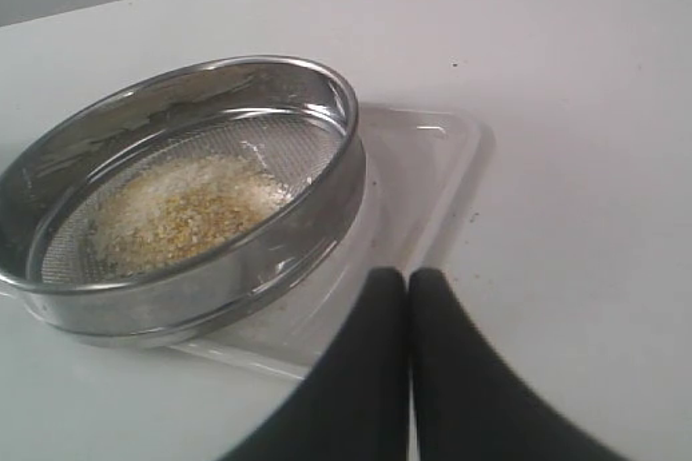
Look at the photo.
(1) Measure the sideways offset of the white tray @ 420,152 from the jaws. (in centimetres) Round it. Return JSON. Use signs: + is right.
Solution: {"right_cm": 2}
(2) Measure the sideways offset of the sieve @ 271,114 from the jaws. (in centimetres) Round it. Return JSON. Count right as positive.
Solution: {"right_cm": -8}
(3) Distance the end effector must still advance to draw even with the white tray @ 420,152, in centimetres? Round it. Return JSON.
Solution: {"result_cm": 29}
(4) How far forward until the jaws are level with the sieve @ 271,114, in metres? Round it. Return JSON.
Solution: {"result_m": 0.33}
